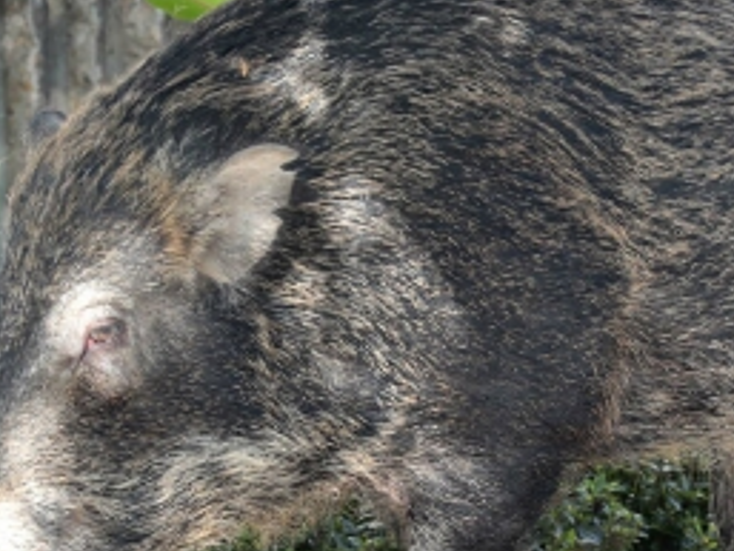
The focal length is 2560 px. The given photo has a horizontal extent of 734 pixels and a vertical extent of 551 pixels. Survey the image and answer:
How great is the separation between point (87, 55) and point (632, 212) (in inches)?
162

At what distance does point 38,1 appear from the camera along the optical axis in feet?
24.9

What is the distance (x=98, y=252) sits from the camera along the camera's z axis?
11.7 feet

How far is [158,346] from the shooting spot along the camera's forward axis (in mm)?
3546

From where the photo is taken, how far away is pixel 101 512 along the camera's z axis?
138 inches

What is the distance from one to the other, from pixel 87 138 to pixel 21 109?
13.0 ft

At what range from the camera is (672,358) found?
149 inches

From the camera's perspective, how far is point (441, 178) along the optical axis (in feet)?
11.9

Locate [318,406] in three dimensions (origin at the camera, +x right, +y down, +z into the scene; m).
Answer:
(-0.07, 0.18, 3.57)

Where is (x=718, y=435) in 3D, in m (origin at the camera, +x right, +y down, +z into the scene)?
(0.53, 0.24, 3.87)

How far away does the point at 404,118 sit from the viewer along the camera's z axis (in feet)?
11.9

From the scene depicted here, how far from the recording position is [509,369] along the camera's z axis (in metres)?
3.59

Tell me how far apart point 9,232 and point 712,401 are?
1067 mm

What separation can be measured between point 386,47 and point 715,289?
607 mm

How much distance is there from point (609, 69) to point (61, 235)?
843 mm

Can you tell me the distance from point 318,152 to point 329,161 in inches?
0.8

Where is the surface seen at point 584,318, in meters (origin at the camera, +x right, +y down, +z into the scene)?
(0.31, 0.06, 3.65)

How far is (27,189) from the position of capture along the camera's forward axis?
3.70 metres
